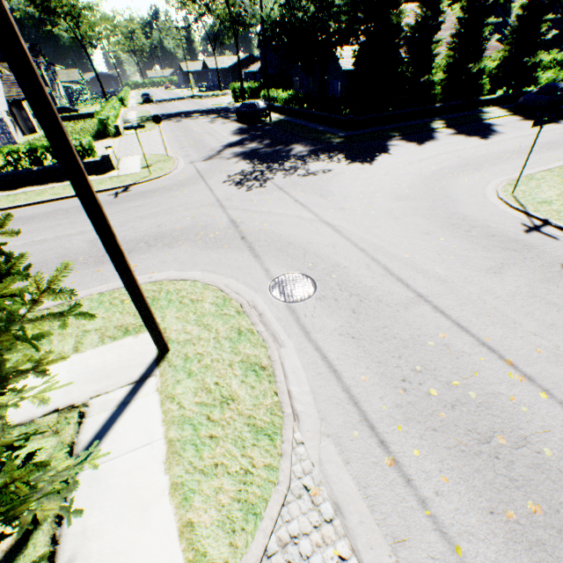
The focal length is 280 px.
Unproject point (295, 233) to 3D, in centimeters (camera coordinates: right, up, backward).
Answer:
(43, 150, -880)

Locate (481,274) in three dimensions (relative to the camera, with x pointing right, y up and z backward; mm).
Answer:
(4696, 155, -6605)

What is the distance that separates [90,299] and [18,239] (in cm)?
596

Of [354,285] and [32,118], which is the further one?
[32,118]

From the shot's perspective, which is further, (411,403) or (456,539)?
(411,403)

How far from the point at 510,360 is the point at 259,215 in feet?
26.2

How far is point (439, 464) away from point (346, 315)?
9.43 ft

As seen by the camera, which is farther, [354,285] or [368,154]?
[368,154]

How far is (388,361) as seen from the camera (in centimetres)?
491

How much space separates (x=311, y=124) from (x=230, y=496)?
25.6m

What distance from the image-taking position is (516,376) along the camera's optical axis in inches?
177

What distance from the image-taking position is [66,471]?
2.83 metres

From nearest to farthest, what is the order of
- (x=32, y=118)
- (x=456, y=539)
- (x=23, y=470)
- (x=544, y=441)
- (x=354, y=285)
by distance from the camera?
(x=23, y=470) < (x=456, y=539) < (x=544, y=441) < (x=354, y=285) < (x=32, y=118)

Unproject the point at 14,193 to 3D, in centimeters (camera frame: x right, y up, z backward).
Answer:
(-1326, 439, -1398)

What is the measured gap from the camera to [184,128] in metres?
26.7

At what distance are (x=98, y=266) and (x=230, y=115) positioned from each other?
3002cm

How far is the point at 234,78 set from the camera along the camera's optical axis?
71875 millimetres

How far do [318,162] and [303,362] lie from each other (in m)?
12.6

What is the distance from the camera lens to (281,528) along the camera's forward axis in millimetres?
3221

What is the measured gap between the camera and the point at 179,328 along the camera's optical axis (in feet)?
18.9

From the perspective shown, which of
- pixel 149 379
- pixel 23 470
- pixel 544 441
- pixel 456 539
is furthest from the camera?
pixel 149 379

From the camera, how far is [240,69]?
41875 millimetres

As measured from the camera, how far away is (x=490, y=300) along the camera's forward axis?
19.4 feet
